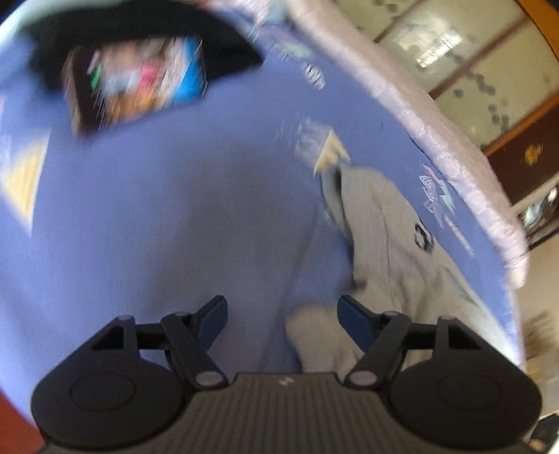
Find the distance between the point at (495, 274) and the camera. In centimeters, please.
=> 74.0
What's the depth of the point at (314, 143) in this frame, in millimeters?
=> 356
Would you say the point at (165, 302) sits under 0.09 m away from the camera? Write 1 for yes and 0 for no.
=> 0
